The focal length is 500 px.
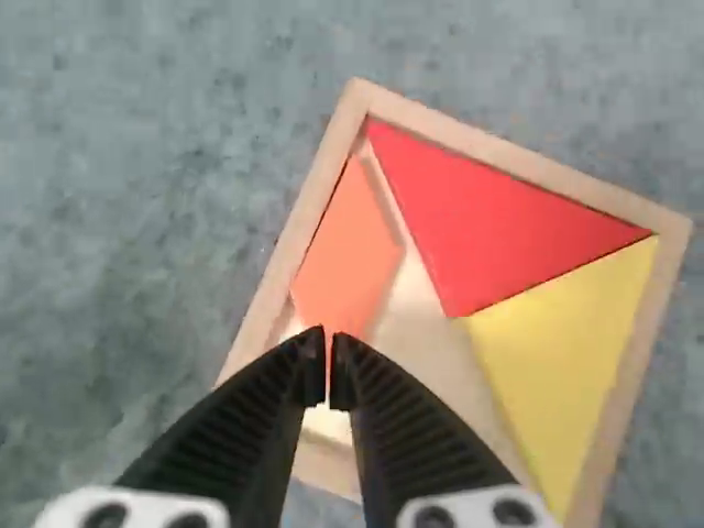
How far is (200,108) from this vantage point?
0.171 m

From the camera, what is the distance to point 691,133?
0.175m

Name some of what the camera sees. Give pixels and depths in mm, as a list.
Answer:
- yellow triangle (561, 352): 159 mm
- square wooden tray (306, 210): 164 mm
- red triangle (473, 231): 163 mm

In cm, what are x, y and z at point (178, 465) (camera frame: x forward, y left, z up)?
(8.1, 2.7, -3.3)

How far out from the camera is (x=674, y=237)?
0.165m

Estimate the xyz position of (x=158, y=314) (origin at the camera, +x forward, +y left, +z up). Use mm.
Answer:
(163, 61, -18)

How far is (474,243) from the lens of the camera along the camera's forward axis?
162 mm

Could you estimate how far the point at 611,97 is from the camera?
175 millimetres

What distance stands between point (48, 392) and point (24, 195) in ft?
0.213

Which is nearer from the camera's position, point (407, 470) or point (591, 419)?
point (407, 470)

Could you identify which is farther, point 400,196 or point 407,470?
point 400,196

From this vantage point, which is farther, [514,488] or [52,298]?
[52,298]

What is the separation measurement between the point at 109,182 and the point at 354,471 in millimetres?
123

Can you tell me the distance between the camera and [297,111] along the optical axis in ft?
0.564

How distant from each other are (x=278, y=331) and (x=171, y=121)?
80 millimetres

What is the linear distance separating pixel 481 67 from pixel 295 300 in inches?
4.07

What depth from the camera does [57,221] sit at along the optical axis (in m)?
0.166

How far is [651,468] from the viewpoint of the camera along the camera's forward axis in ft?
0.535
